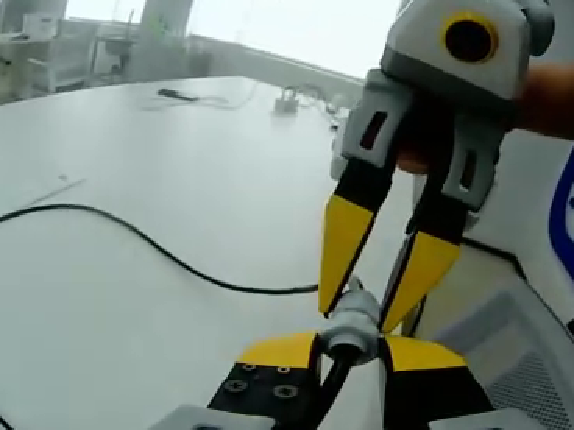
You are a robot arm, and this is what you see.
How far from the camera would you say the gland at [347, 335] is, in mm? roughly 110 mm
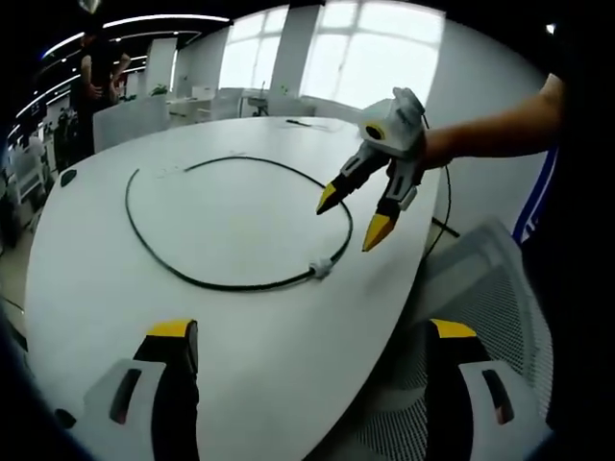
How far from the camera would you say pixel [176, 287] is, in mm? roughly 210 mm
